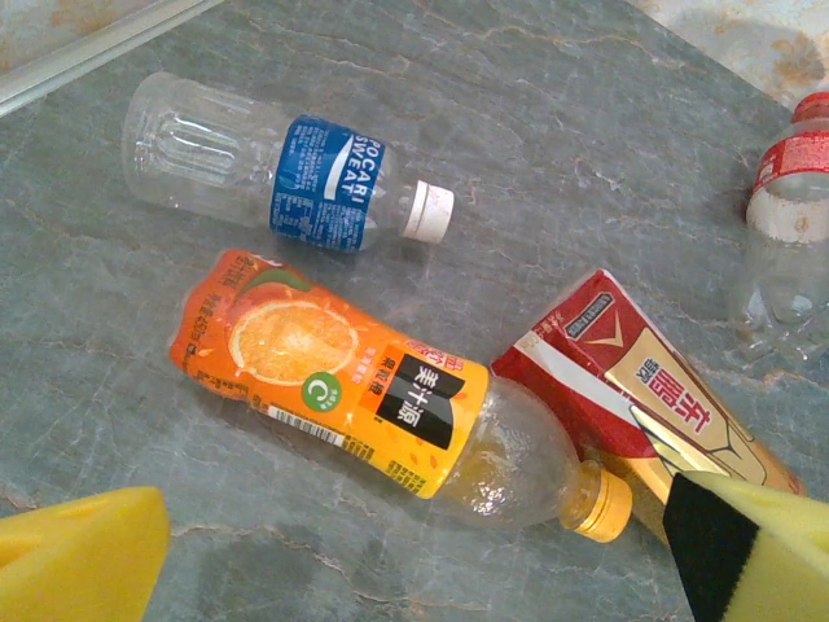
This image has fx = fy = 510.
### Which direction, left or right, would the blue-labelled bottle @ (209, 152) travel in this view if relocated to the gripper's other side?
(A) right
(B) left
(A) right

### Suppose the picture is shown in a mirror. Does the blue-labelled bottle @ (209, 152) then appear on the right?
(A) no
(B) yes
(B) yes

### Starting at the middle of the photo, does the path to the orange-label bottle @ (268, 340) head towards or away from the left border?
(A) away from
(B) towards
(B) towards

